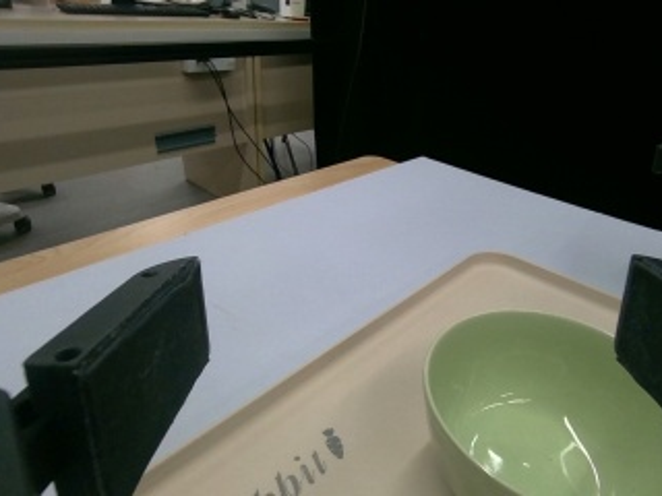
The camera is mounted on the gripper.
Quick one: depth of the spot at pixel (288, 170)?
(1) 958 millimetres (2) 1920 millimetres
2
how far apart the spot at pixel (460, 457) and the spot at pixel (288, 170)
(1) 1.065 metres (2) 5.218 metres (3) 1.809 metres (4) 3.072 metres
3
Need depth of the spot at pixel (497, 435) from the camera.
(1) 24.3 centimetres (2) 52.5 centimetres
1
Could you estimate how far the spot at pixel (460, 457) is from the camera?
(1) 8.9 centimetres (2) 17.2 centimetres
2
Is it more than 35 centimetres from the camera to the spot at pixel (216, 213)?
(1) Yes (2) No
1
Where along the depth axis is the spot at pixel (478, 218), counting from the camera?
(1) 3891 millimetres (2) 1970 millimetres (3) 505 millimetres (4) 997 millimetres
3
